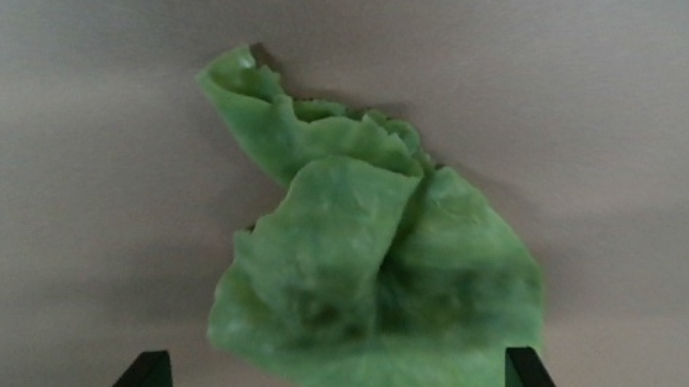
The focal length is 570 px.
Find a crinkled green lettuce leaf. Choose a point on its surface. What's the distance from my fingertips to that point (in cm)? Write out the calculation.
Where the fingertips would meet: at (340, 357), depth ≈ 16.4 cm
Crinkled green lettuce leaf: at (381, 291), depth ≈ 16.3 cm
Forward = object depth - fingertip depth = 16.3 - 16.4 = -0.1 cm
Right of the fingertips ≈ 1.2 cm
Down from the fingertips ≈ -1.9 cm
Straight-line distance = sqrt(forward^2 + right^2 + down^2) = sqrt((-0.1)^2 + 1.2^2 + (-1.9)^2) = 2.2 cm
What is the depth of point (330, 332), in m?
0.160
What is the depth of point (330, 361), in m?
0.165
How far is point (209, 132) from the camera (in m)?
0.159
